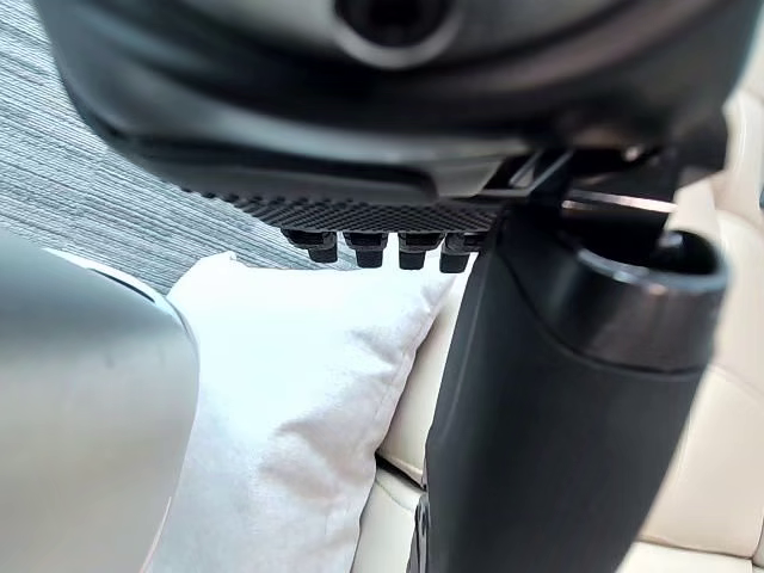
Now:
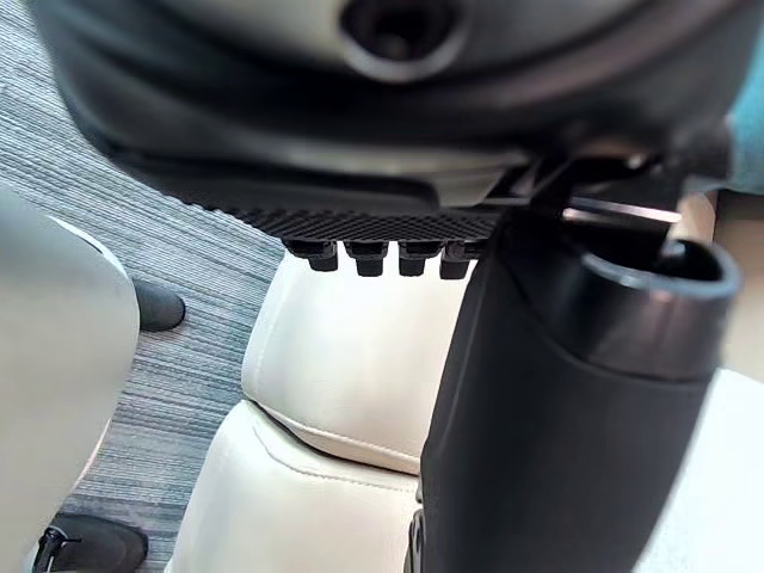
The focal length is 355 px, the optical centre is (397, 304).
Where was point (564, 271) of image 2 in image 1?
on the gripper
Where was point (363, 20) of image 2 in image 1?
on the gripper
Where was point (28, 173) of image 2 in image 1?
[118, 220]
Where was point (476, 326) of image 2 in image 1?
on the gripper
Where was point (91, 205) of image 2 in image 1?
[179, 245]
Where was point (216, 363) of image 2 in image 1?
hidden
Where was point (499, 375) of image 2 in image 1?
on the gripper
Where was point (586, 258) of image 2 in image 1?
on the gripper
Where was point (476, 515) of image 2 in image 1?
on the gripper
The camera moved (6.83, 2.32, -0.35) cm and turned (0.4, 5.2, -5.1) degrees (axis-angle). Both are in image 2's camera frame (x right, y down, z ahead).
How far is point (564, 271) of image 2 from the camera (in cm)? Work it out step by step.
In image 1: it moves with the camera, so can't triangulate
Estimated depth ≈ 5.3 cm
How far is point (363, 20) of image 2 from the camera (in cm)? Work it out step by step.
In image 1: it moves with the camera, so can't triangulate
Estimated depth ≈ 4.1 cm
